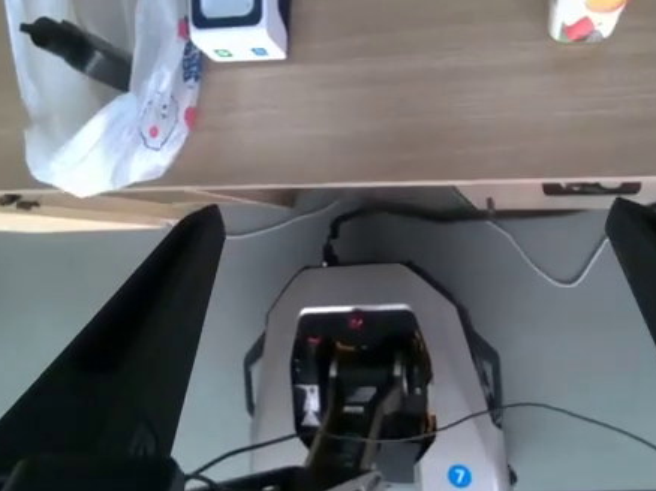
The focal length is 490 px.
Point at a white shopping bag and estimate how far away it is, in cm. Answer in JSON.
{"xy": [104, 135], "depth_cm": 50.3}
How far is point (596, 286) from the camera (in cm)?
112.9
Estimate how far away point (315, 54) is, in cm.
53.8
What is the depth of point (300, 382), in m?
1.157
